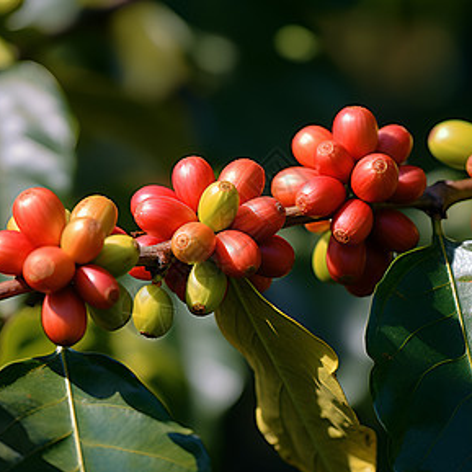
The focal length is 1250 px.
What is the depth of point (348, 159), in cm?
29.3
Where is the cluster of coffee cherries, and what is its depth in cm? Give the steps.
Position in the image: (353, 195)
Edges: (347, 106), (363, 294)
Apparent size = √((363 − 347)² + (294 − 106)²) = 189 px
Real size ≈ 4.4 cm
Distance = focal length × real size / apparent size = 1250 × 4.4 / 189 = 29.1 cm
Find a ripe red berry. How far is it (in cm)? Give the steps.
Position in the image: (40, 216)
Edges: (25, 190), (56, 244)
Apparent size = √((56 − 25)² + (244 − 190)²) = 62 px
Real size ≈ 1.3 cm
Distance = focal length × real size / apparent size = 1250 × 1.3 / 62 = 26.2 cm
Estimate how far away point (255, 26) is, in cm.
52.7
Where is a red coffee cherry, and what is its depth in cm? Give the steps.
Position in the image: (164, 216)
Edges: (134, 219), (195, 213)
Apparent size = √((195 − 134)² + (219 − 213)²) = 61 px
Real size ≈ 1.3 cm
Distance = focal length × real size / apparent size = 1250 × 1.3 / 61 = 26.6 cm
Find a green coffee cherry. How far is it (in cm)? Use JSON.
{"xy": [456, 142], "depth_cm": 31.9}
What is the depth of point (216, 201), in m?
0.274
